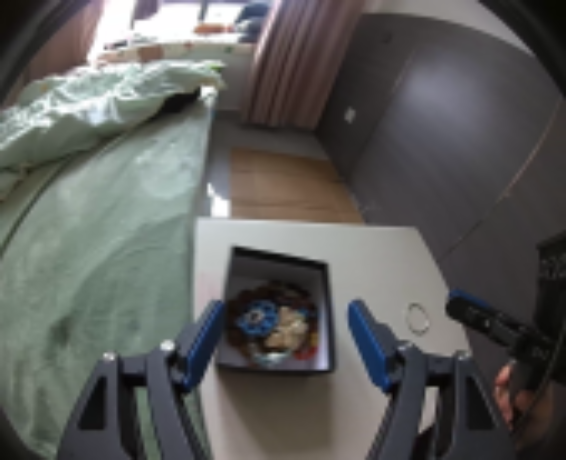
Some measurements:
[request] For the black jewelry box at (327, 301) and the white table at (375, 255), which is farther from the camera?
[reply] It would be the white table.
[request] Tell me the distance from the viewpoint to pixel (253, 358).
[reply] The camera is 17 cm from pixel (253, 358).
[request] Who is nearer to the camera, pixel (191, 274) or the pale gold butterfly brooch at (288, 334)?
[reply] That's the pale gold butterfly brooch at (288, 334).
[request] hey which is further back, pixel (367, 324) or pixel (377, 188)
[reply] Looks like pixel (377, 188).
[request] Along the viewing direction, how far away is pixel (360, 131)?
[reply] 105 cm.
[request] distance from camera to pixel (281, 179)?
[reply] Maybe 111 cm.
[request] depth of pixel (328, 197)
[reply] It's roughly 112 cm from the lens.
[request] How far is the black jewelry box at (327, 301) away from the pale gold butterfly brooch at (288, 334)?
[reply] It's about 5 cm.
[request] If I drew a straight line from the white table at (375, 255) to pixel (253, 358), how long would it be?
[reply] Around 25 cm.
